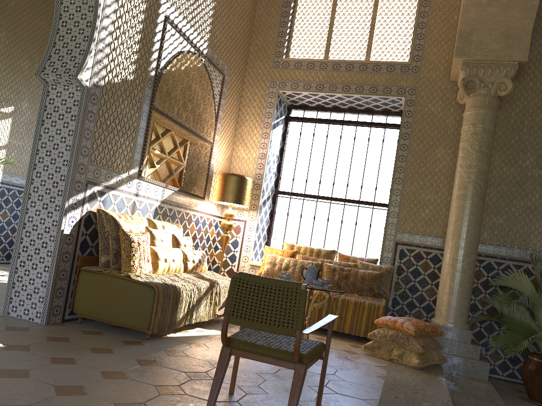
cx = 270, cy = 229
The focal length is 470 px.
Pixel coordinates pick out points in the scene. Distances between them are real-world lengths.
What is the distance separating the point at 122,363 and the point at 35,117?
29.8 feet

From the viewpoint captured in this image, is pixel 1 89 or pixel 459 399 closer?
pixel 459 399

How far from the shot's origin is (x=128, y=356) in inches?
203

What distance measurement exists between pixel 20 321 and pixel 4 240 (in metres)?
6.33

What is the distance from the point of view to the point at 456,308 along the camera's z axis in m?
8.32

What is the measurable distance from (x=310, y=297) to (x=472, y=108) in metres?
4.72

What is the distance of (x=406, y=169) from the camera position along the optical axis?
967cm

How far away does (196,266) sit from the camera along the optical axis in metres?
8.07

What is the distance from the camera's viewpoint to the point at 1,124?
10.8m

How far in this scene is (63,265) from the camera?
6134 mm

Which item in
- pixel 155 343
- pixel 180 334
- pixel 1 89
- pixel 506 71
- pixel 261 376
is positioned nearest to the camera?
pixel 261 376

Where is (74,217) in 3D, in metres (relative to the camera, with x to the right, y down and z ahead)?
(-2.60, -0.15, 6.20)

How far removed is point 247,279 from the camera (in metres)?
3.70

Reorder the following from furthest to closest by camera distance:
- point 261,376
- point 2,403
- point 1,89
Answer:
point 1,89 → point 261,376 → point 2,403

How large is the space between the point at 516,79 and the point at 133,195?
7.42 m

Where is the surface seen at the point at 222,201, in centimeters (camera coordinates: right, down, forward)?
(-99, -56, 957)

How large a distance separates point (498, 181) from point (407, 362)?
4373 millimetres

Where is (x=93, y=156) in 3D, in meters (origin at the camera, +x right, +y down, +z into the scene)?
(-2.42, -1.00, 6.40)

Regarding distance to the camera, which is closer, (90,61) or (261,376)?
(261,376)

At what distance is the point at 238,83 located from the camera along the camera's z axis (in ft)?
34.9

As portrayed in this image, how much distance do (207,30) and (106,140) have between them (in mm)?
3601

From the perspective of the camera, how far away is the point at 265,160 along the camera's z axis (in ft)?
34.7

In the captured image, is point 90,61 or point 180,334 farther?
point 180,334
